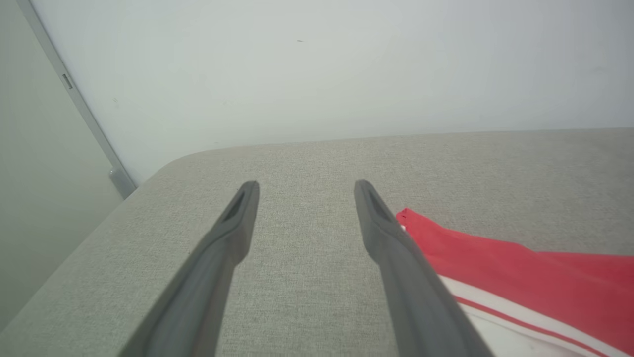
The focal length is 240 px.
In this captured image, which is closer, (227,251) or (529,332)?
(227,251)

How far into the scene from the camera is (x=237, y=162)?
1.391 ft

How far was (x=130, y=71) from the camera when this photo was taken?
1.936 ft

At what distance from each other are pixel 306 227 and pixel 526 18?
595 millimetres

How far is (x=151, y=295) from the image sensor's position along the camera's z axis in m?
0.224

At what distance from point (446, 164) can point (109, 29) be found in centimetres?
76.8

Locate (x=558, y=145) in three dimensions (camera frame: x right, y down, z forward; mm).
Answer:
(373, -40, 357)

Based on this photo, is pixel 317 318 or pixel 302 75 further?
pixel 302 75

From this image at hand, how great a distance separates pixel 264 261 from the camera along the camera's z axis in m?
0.239

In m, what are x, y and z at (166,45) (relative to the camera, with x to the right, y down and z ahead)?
(-0.351, -0.291, 0.548)

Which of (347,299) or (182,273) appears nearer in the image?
(182,273)

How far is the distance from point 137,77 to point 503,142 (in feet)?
2.660

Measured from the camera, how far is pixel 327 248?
9.57 inches

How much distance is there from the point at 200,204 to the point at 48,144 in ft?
1.863

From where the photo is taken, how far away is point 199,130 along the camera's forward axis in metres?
0.664

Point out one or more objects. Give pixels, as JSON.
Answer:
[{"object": "garment", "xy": [520, 277]}]

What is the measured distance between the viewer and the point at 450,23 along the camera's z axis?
475 mm

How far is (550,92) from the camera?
52.5cm
